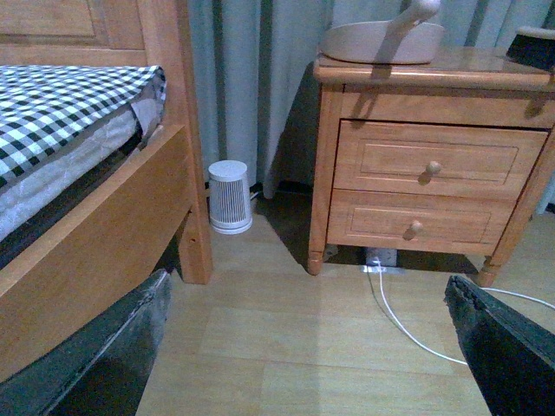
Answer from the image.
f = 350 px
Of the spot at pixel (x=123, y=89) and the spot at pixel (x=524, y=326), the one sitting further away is the spot at pixel (x=123, y=89).
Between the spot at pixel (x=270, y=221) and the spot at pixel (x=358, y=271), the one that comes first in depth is the spot at pixel (x=358, y=271).
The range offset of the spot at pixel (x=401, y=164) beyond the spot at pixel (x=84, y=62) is 0.120 m.
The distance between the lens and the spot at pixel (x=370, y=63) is 0.607 m.
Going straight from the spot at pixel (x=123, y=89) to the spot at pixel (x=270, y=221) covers 0.680 m.
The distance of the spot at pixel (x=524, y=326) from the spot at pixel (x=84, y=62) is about 0.680 m.
